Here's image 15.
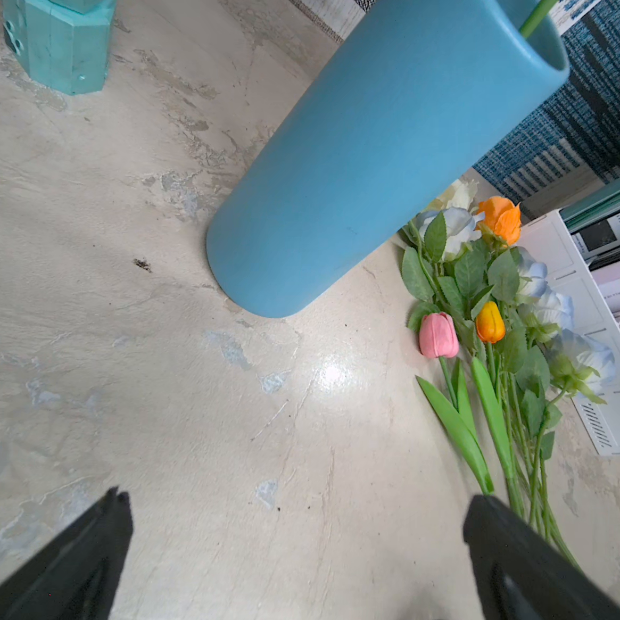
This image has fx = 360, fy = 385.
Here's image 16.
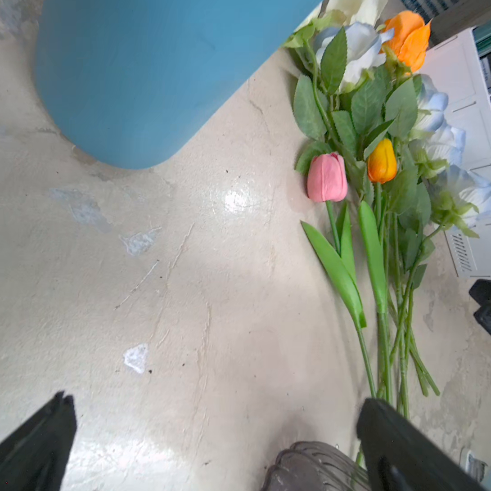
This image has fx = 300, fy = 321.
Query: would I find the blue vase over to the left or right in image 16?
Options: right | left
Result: left
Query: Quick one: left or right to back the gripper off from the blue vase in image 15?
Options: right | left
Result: left
